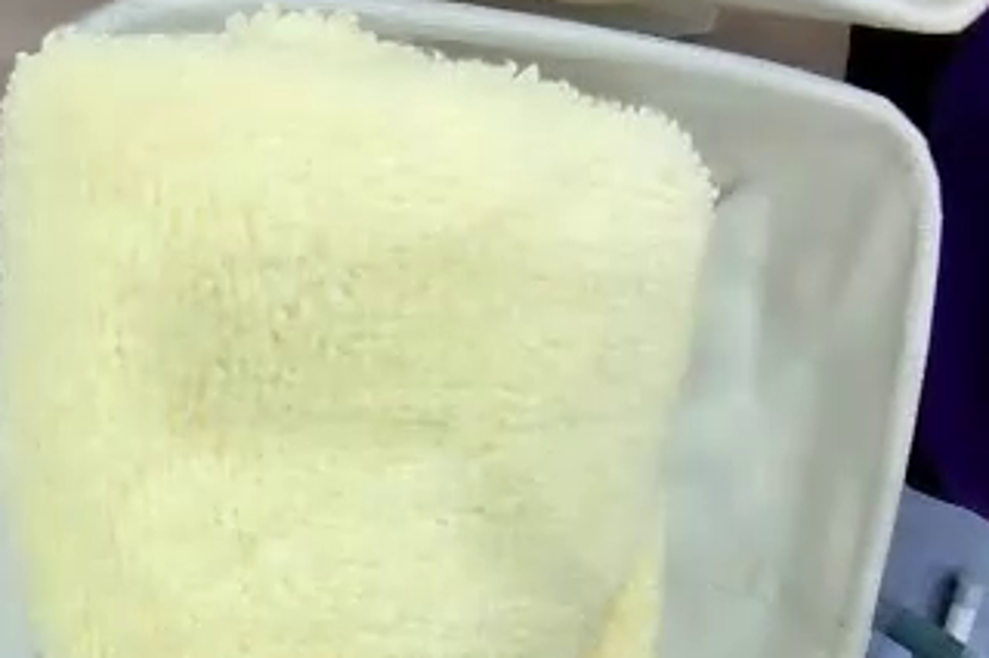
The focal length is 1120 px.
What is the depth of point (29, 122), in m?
0.098
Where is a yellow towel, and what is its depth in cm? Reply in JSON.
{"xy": [344, 313], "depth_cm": 9.3}
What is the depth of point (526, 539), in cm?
10.1
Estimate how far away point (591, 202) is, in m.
0.092
